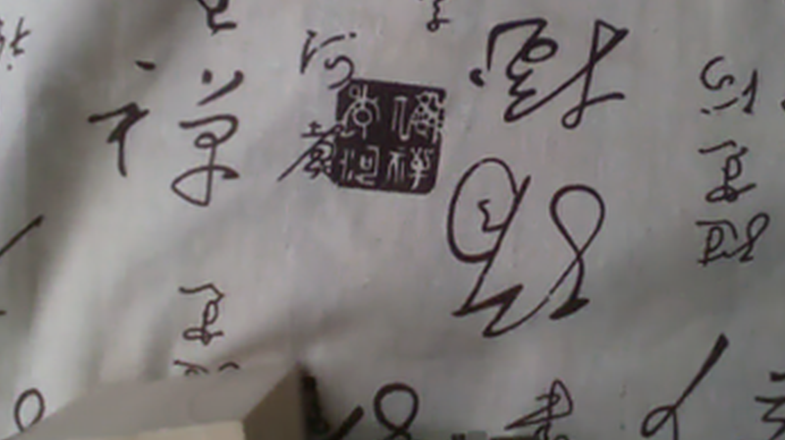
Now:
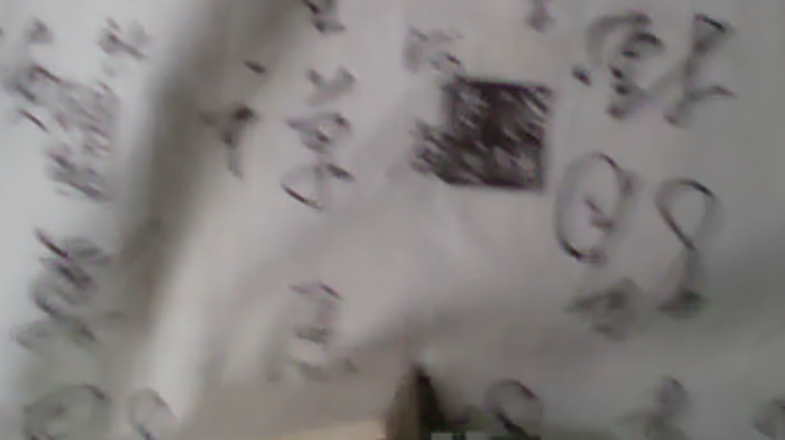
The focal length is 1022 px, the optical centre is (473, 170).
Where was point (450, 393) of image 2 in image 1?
[334, 397]
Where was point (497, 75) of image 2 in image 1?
[392, 77]
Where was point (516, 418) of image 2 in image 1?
[398, 421]
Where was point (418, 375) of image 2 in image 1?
[303, 377]
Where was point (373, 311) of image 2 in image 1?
[261, 313]
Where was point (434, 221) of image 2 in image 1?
[325, 222]
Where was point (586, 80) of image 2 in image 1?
[482, 83]
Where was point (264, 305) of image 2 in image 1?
[151, 305]
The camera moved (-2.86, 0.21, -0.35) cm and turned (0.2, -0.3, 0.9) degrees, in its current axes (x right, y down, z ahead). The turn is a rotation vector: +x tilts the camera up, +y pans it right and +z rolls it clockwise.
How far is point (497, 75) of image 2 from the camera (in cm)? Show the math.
Match in image 1: (392, 77)
Lens distortion: small
Without the rotation = (392, 77) rotated by (-0.2, 0.3, -0.9) degrees = (396, 82)
Disparity in x = 396 − 497 = -101 px
Pixels from centre = 396 − 473 = -77 px
Depth = (focal length × move right − pixels from centre × move ahead) ÷ disparity = (1022 × (-2.86) − (-77) × (-0.35)) ÷ (-101) = (-2922.92 − 26.95) ÷ (-101) = -2949.87 ÷ (-101) = 29.2 cm
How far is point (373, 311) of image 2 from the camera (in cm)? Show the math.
Match in image 1: (261, 313)
Lens distortion: small
Without the rotation = (261, 313) rotated by (-0.2, 0.3, -0.9) degrees = (269, 320)
Disparity in x = 269 − 373 = -104 px
Pixels from centre = 269 − 473 = -204 px
Depth = (focal length × move right − pixels from centre × move ahead) ÷ disparity = (1022 × (-2.86) − (-204) × (-0.35)) ÷ (-104) = (-2922.92 − 71.4) ÷ (-104) = -2994.32 ÷ (-104) = 28.8 cm
